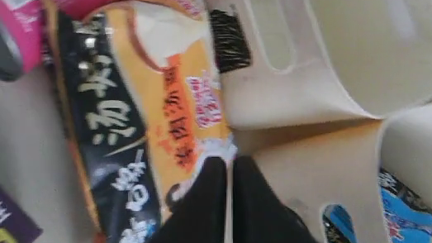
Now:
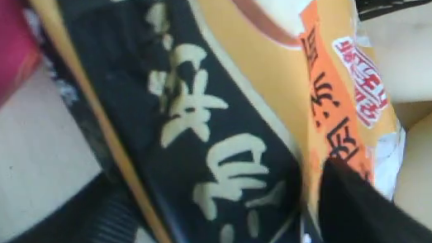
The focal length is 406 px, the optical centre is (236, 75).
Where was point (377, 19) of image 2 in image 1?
[229, 73]
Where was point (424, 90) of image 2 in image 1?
[251, 117]
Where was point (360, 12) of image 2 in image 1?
[220, 68]
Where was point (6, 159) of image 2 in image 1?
[11, 105]
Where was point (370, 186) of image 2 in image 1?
on the gripper
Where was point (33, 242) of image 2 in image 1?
on the gripper
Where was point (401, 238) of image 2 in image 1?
on the gripper
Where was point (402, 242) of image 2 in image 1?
on the gripper
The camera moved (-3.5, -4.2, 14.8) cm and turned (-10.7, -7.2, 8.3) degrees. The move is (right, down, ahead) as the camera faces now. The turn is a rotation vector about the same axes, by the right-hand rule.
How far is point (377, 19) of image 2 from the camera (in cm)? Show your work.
Match in image 1: (229, 73)
Lens distortion: small
Without the rotation = (229, 73) rotated by (10.7, 7.2, -8.3) degrees = (275, -7)
Shift in x = 275 - 377 = -102 px
Pixels from centre = 275 - 236 = 39 px
Depth = (focal length * move right - pixels from centre * move ahead) / shift = (406 * (-3.5) - 39 * 14.8) / (-102) = (-1421 - 577.2) / (-102) = -1998.2 / (-102) = 19.6 cm
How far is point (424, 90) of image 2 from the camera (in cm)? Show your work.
Match in image 1: (251, 117)
Lens distortion: small
Without the rotation = (251, 117) rotated by (10.7, 7.2, -8.3) degrees = (303, 35)
Shift in x = 303 - 424 = -121 px
Pixels from centre = 303 - 236 = 67 px
Depth = (focal length * move right - pixels from centre * move ahead) / shift = (406 * (-3.5) - 67 * 14.8) / (-121) = (-1421 - 991.6) / (-121) = -2412.6 / (-121) = 19.9 cm
